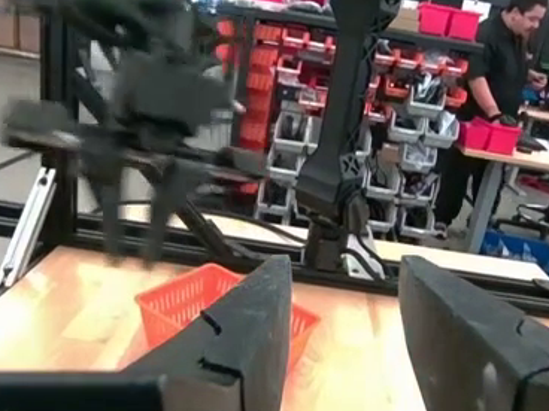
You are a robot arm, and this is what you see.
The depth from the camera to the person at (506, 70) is 209 centimetres.
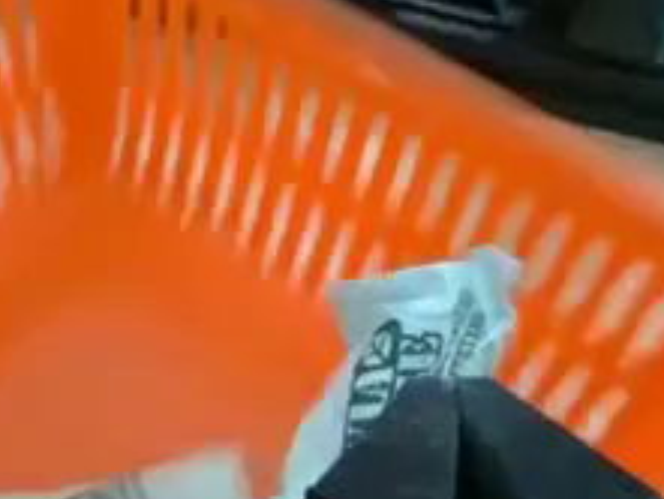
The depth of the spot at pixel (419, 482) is 8 centimetres.
